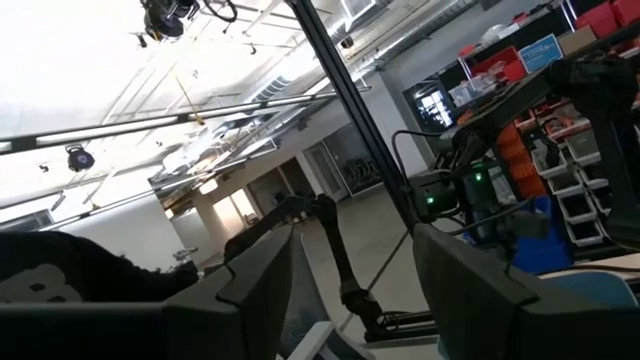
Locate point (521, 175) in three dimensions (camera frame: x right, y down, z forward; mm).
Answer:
(1542, -49, 2468)

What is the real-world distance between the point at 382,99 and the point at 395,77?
0.396 metres

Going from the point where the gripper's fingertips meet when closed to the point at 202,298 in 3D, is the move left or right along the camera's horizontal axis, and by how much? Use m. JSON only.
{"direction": "left", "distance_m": 0.033}

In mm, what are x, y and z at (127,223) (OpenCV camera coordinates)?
(-2993, 642, 4940)

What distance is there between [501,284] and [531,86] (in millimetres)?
565

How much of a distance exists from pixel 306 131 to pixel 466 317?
536.4 cm

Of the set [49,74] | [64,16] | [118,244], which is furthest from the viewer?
[118,244]

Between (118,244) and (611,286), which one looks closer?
(611,286)

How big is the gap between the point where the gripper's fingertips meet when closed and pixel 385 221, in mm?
5248

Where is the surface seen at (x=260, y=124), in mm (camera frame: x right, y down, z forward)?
(-1004, -945, 5314)

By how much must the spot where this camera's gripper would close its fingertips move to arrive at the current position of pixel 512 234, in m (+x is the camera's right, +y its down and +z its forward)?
(0.280, 0.061, 0.378)

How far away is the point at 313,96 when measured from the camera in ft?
16.850

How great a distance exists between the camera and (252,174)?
17.394 ft

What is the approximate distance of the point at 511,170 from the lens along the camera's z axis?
2.517m

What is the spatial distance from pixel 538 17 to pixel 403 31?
6.017ft

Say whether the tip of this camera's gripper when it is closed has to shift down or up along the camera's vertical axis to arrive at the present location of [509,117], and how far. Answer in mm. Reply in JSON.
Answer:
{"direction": "up", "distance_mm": 121}

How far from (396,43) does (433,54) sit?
0.615 meters

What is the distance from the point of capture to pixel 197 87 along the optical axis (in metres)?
3.948

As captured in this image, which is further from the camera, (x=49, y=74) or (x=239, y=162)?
(x=239, y=162)

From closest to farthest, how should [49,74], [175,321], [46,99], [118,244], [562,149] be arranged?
[175,321], [562,149], [49,74], [46,99], [118,244]

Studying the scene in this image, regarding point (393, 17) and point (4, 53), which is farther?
point (393, 17)

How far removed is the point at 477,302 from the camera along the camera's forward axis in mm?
70

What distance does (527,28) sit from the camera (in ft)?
10.879

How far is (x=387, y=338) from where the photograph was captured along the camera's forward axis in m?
0.837

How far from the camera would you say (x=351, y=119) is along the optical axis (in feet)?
2.199

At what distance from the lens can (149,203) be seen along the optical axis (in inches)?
200.69

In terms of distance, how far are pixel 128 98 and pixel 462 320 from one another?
4.145m
